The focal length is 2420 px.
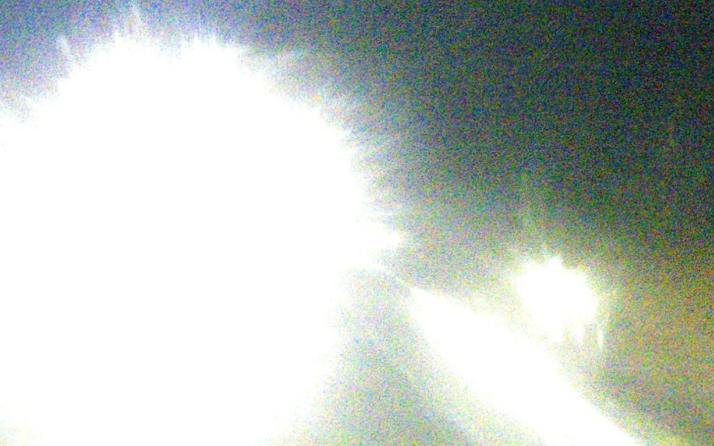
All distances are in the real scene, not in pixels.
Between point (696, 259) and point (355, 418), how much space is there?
1176 centimetres

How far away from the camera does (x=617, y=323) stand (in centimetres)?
2753

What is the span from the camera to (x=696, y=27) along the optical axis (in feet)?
139

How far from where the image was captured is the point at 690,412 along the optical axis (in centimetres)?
1753

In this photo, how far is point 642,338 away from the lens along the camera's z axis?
25.1 meters

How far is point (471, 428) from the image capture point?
56.7 feet

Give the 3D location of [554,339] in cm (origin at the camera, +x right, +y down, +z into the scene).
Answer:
(213, 125, 2610)

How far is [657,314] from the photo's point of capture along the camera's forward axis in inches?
1046

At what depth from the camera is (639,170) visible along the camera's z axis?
49.7m

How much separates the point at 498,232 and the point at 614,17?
85.4 ft

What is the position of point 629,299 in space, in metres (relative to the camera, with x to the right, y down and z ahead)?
(3.29, 0.92, 29.12)

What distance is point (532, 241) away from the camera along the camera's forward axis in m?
26.3

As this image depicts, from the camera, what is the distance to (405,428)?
16986mm

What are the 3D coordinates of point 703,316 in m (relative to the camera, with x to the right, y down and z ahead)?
(3.45, 0.92, 24.05)
